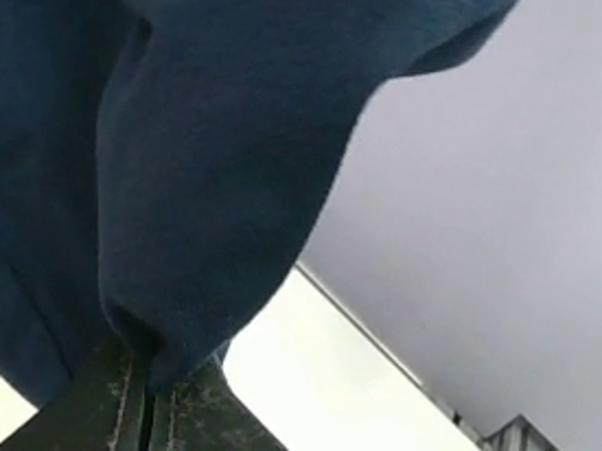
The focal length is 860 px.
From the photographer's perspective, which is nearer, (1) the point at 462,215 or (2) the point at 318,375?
(2) the point at 318,375

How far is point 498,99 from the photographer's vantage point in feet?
2.349

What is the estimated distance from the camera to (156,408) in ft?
0.325

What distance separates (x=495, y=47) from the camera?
702 millimetres

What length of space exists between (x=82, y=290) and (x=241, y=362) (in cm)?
47.1

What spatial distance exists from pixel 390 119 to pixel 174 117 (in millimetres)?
645

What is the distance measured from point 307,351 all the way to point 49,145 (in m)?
0.539

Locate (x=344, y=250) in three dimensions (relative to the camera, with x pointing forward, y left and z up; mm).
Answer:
(800, -38, -23)

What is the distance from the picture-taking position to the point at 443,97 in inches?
28.64

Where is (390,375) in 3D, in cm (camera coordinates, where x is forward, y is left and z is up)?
(72.5, -7.3, -12.5)

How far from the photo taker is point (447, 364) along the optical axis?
31.94 inches

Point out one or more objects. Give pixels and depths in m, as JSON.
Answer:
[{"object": "navy underwear", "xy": [211, 29], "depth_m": 0.114}]

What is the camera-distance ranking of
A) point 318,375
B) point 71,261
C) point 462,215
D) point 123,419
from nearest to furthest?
point 123,419
point 71,261
point 318,375
point 462,215

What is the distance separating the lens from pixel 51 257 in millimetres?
138

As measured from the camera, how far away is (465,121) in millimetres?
730

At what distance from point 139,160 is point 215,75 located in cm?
1.5

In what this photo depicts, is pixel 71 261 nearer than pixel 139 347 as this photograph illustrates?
No

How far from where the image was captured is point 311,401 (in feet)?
2.041
